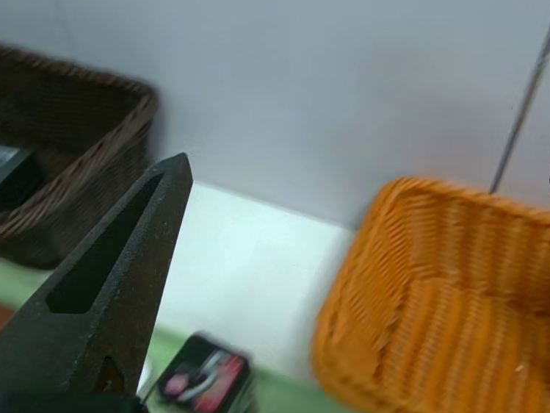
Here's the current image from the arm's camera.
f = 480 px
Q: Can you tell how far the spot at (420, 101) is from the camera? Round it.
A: 13 inches
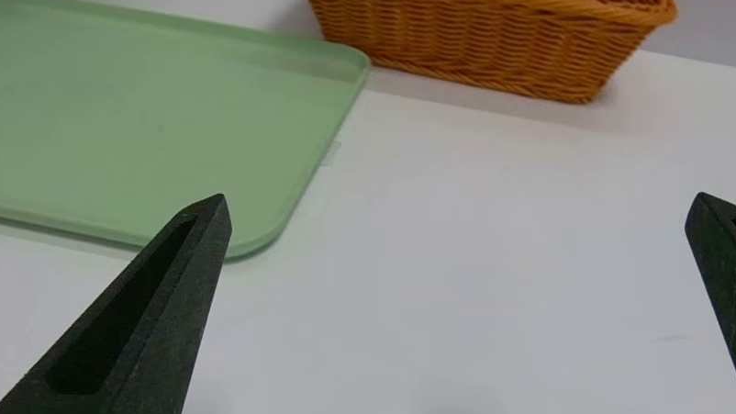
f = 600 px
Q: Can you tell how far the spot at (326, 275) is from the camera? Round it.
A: 11 inches
